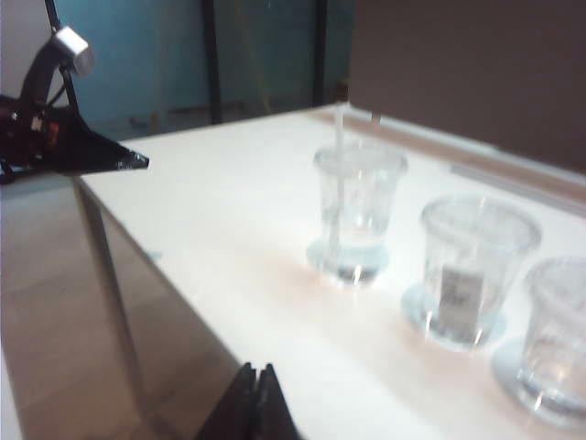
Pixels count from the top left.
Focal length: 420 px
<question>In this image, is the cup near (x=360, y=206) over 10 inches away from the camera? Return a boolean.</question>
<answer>True</answer>
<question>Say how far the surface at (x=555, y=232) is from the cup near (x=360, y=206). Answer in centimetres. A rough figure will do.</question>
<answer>35 centimetres.</answer>
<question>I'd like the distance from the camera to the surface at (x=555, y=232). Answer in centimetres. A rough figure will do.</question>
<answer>59 centimetres.</answer>
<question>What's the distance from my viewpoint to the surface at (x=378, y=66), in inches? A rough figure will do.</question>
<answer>40 inches.</answer>
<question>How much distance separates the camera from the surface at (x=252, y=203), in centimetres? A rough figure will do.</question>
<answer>65 centimetres.</answer>
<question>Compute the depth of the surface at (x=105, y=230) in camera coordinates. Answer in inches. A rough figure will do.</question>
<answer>36 inches.</answer>
